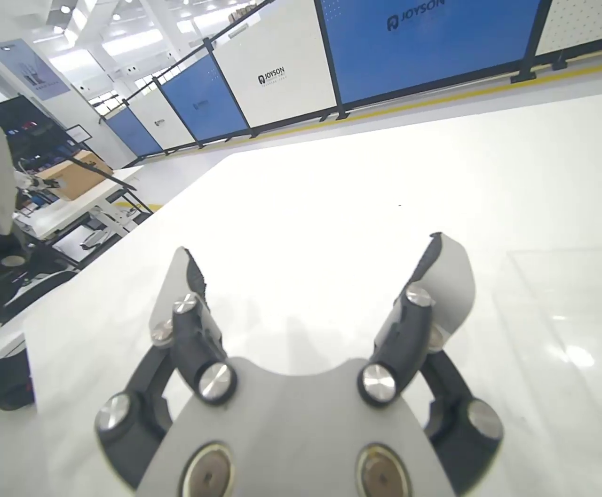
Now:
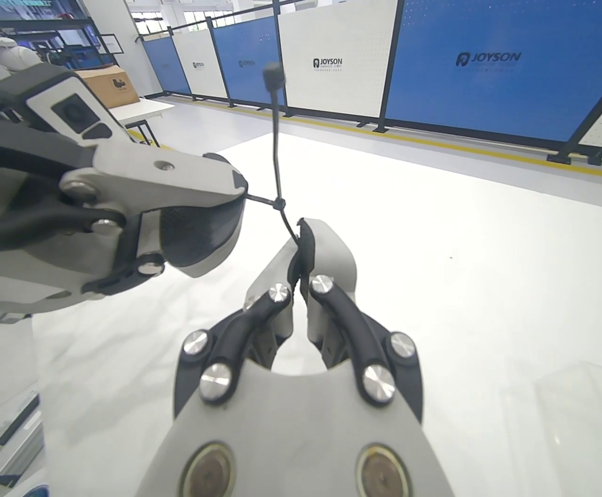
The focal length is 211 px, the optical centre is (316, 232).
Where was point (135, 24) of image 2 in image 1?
[95, 109]
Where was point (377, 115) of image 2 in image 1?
[334, 103]
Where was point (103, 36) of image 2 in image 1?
[69, 130]
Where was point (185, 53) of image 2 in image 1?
[144, 116]
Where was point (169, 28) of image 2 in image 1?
[124, 100]
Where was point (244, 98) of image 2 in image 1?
[210, 136]
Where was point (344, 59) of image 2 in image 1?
[285, 66]
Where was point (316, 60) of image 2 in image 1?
[260, 77]
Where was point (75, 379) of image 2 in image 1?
[66, 424]
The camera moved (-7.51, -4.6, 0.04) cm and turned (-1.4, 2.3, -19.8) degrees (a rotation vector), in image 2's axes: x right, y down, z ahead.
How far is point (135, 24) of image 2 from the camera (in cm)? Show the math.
In image 1: (95, 109)
Lens distortion: small
Without the rotation = (95, 109) rotated by (1.4, -2.3, 19.8) degrees = (132, 23)
Shift in x = 132 - 135 = -3 px, too small to triangulate
Estimated depth ≈ 332.1 cm
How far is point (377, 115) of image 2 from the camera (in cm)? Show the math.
In image 1: (334, 103)
Lens distortion: small
Without the rotation = (334, 103) rotated by (1.4, -2.3, 19.8) degrees = (370, 109)
Shift in x = 370 - 377 = -7 px, too small to triangulate
Estimated depth ≈ 231.6 cm
